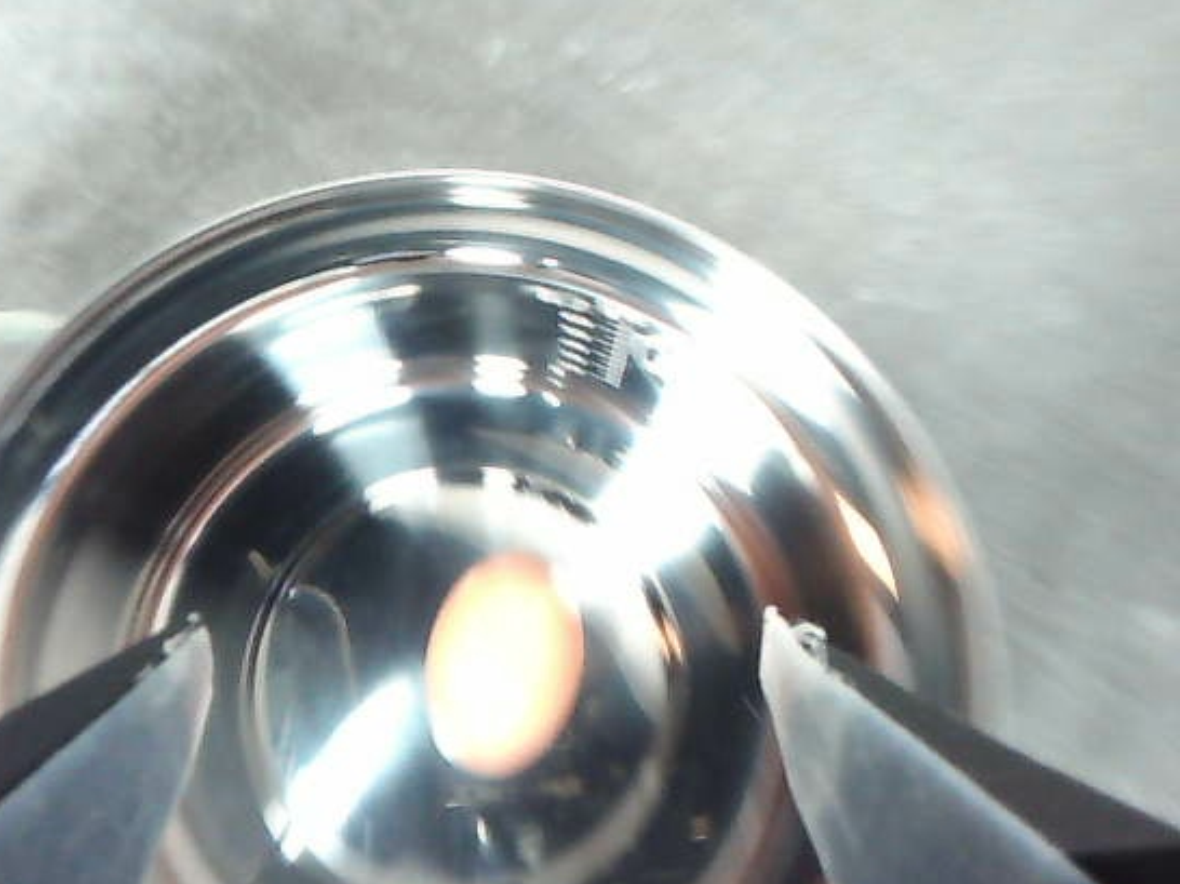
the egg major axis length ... 66 mm
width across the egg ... 46 mm
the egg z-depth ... 275 mm
